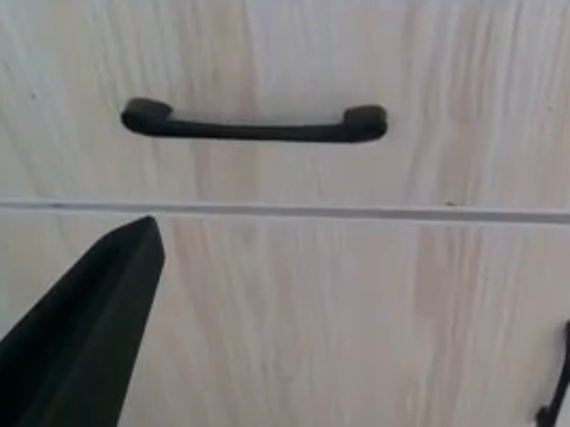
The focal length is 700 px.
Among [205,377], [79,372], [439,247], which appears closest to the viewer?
[79,372]

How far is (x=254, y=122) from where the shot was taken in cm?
33.8

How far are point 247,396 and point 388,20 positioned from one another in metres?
0.310

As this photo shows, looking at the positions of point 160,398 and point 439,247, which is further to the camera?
point 160,398

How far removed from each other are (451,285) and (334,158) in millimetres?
113

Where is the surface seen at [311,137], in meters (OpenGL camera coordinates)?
(0.013, 0.034, -0.324)

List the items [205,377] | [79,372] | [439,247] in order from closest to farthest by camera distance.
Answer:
[79,372], [439,247], [205,377]

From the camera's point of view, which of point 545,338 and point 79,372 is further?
point 545,338

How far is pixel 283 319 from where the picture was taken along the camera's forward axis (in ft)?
1.445

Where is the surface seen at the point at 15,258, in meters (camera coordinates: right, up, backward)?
(-0.153, -0.027, -0.430)

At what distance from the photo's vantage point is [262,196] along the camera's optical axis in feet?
1.214

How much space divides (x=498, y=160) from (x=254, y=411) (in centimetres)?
28.6

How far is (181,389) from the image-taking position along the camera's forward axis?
20.17 inches

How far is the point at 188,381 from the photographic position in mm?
504

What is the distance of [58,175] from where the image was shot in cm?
38.0

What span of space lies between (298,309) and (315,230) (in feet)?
0.230

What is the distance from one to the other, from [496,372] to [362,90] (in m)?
0.239

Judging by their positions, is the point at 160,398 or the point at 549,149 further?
the point at 160,398

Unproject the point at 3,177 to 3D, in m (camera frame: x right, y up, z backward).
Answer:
(-0.142, 0.017, -0.385)

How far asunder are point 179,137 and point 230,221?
6.8 centimetres

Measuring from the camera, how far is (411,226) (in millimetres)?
373

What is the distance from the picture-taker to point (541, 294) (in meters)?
0.398

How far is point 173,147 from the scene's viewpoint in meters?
0.357
